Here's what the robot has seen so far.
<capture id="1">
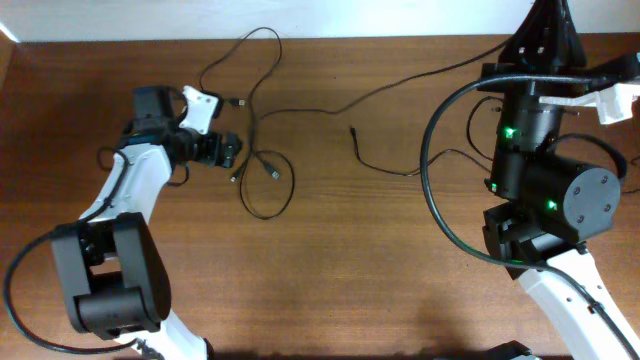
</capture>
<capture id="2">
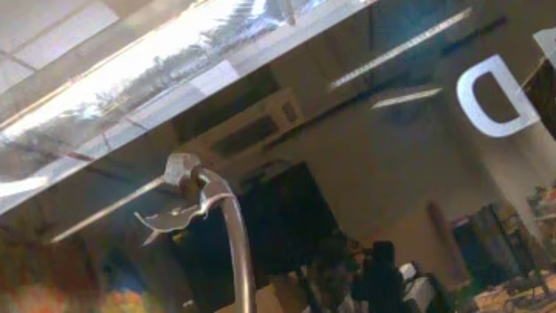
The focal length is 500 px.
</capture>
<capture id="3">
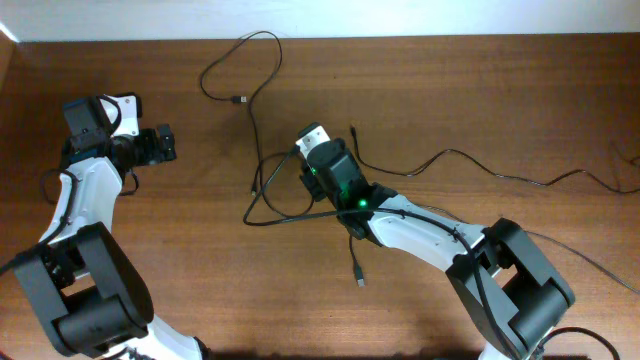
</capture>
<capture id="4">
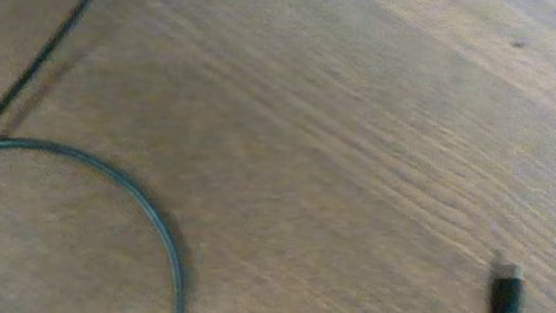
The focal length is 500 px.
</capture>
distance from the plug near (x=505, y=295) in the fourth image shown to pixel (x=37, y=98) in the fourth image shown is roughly 8.4 inches
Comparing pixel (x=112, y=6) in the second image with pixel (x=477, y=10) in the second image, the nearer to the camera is pixel (x=477, y=10) in the second image.
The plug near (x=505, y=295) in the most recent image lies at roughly 8.4 inches from the camera.
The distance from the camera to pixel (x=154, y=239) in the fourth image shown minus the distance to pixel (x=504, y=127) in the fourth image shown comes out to -2.8 inches.
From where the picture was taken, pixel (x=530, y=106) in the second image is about 21.7 inches away.
